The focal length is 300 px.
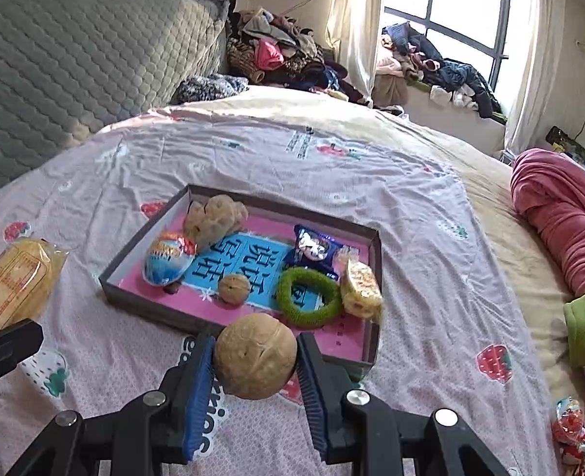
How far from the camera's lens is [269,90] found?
143.3 centimetres

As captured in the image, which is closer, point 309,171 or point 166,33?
point 309,171

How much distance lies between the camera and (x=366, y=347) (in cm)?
29.3

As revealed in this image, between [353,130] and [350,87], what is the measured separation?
1.224 meters

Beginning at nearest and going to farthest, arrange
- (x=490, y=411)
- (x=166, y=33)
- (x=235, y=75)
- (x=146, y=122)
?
(x=490, y=411) < (x=146, y=122) < (x=166, y=33) < (x=235, y=75)

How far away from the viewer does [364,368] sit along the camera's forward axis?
25.6cm

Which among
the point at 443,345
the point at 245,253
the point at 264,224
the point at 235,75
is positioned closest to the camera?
the point at 443,345

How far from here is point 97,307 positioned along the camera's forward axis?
10.97 inches

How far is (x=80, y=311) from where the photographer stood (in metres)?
0.265

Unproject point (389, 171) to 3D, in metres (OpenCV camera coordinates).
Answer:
(0.235, -0.162, 0.687)

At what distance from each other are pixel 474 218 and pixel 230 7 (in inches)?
73.95

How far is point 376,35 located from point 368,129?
1616mm

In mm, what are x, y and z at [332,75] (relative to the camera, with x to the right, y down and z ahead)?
(292, -1092, 1796)

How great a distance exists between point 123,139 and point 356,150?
0.611 metres

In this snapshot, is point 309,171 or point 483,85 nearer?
point 309,171

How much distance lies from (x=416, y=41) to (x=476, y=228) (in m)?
2.714

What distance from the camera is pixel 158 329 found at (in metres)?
0.279

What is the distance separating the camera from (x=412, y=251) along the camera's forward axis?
17.74 inches

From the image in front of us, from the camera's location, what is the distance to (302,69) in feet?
5.416

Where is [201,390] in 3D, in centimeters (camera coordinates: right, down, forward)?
(-2.9, 4.9, 8.5)

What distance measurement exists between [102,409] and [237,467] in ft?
0.421

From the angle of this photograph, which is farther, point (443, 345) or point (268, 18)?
point (268, 18)

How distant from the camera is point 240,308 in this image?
31.7 centimetres
